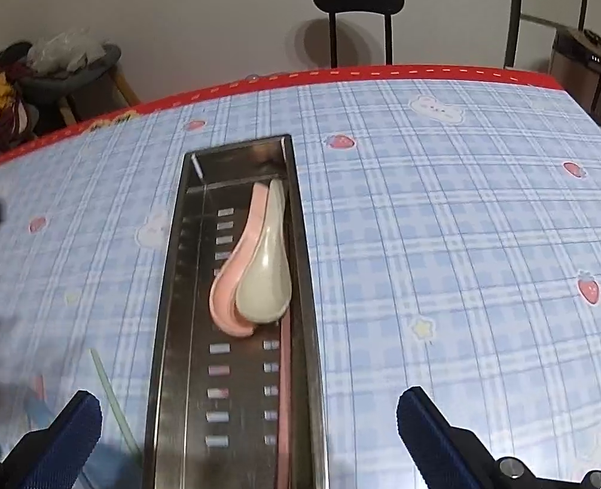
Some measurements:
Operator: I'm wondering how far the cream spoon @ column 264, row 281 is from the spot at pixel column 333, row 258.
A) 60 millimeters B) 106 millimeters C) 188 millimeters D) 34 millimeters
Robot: A)
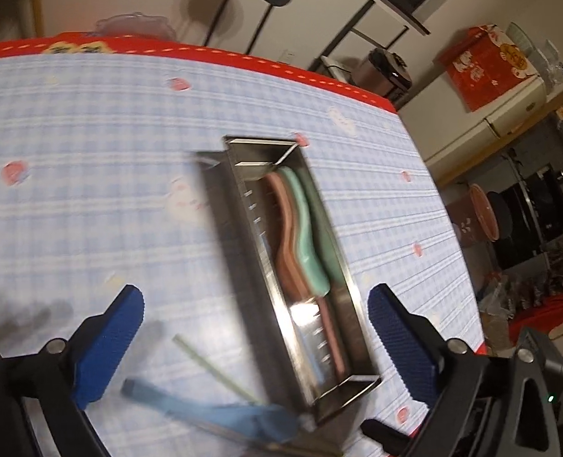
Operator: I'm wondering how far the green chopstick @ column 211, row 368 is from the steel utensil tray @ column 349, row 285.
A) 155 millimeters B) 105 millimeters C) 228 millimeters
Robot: A)
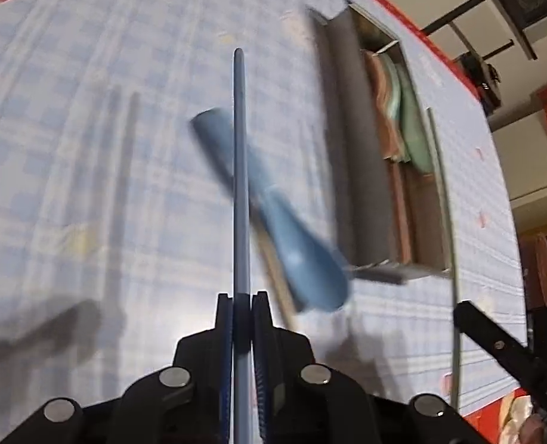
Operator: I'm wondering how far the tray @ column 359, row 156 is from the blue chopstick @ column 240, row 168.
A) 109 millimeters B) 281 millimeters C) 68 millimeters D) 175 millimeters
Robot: D)
